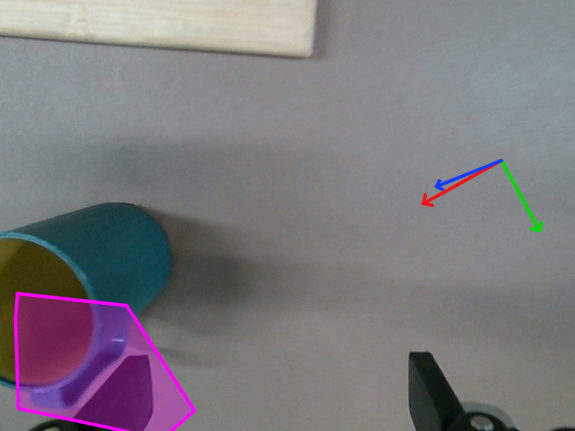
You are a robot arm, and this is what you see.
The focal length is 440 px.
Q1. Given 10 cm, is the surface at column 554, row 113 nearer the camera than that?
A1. no

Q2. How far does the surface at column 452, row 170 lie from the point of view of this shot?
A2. 26.5 cm

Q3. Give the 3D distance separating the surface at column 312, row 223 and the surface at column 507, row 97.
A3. 14.1 cm

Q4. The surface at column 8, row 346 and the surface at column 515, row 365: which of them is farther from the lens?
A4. the surface at column 515, row 365

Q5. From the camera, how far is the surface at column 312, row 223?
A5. 28.4 cm

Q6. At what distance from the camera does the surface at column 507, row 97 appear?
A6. 25.1 cm

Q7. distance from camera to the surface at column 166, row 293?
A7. 30.7 cm

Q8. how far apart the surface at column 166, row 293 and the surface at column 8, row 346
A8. 9.4 cm

